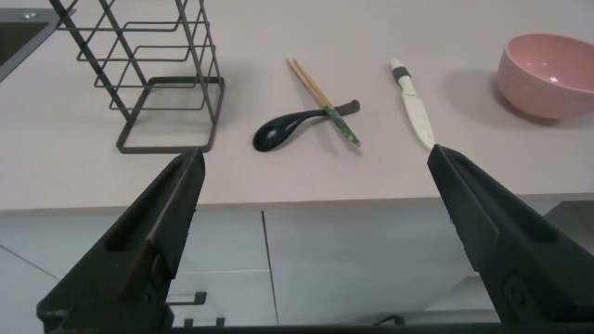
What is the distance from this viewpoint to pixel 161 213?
8.9 centimetres

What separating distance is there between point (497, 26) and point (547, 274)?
77.0 centimetres

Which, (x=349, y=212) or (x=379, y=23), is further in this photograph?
(x=379, y=23)

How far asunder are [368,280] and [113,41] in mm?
686

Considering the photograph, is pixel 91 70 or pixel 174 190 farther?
pixel 91 70

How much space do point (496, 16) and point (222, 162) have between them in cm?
71.7

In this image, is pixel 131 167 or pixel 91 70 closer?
pixel 131 167

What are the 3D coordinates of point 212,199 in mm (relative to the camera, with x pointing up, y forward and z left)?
(-32, 337, 93)

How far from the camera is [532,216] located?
3.37 inches

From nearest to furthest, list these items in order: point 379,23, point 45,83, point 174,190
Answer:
1. point 174,190
2. point 45,83
3. point 379,23

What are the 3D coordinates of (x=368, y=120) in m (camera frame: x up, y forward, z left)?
(0.070, 0.426, -0.100)

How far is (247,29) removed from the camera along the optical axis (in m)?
0.585

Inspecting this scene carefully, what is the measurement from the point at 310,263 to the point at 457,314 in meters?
0.733

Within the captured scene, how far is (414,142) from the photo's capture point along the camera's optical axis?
40.2cm

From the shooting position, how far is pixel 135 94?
1.460 ft

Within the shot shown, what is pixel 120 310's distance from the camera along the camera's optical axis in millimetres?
64

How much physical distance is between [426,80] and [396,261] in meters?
0.324

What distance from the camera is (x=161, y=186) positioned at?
0.331 ft

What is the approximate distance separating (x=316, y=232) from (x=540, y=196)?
279 mm

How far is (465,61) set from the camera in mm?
542

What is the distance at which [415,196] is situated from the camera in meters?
0.345

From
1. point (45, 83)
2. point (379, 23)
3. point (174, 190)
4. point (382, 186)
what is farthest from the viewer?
point (379, 23)

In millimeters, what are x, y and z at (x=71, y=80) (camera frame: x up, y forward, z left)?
(141, 472, 352)
